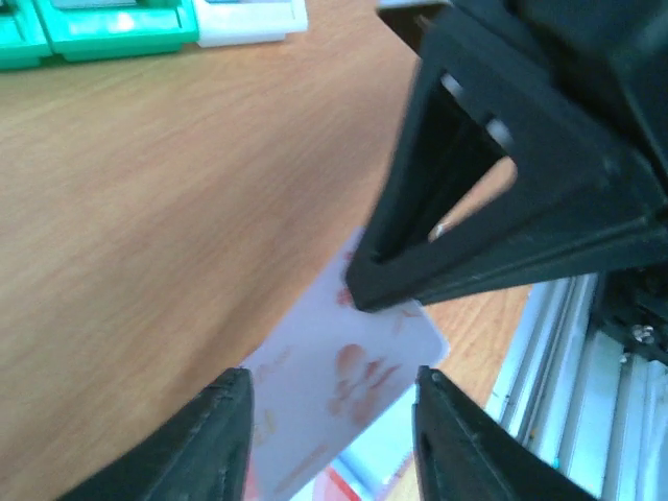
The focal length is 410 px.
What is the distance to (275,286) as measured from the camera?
26.9 centimetres

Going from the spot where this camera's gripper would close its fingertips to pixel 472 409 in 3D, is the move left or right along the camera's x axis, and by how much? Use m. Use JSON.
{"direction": "right", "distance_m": 0.024}

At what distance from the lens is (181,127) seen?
13.29 inches

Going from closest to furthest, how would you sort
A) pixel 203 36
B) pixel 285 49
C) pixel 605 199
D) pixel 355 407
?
pixel 605 199, pixel 355 407, pixel 203 36, pixel 285 49

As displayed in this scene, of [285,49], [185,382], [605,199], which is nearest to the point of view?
[605,199]

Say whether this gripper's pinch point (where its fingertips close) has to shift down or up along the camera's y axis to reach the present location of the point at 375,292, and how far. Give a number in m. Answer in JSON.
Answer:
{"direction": "up", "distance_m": 0.022}

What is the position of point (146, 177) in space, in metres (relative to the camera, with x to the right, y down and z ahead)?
(-0.135, -0.051, 0.298)

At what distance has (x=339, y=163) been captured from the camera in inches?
14.09

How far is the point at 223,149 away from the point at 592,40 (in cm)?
30.8

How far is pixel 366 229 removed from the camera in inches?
4.69

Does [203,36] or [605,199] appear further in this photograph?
[203,36]

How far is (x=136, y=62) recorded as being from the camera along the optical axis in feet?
1.233

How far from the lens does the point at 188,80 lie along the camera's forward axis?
1.237ft

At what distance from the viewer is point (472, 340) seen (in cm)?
28.0

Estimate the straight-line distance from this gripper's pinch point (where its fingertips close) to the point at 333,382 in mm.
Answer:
27

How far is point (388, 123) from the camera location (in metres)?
0.412

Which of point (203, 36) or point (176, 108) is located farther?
point (203, 36)

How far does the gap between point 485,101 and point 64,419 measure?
22.8 cm

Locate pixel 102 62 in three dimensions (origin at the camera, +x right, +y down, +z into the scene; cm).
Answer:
(-20.6, -16.7, 36.5)

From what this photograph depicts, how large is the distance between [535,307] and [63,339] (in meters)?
0.319

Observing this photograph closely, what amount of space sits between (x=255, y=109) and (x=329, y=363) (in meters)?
0.307

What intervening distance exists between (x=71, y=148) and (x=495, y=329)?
1.100 feet

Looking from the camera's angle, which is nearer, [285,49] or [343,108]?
[343,108]

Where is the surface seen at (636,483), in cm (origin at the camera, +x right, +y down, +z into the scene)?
(18.2, 14.1, 24.2)

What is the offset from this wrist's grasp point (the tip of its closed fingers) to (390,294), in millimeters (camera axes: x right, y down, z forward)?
(15, -21, 11)

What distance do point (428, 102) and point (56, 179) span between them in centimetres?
27.7

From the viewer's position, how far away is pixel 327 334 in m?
0.129
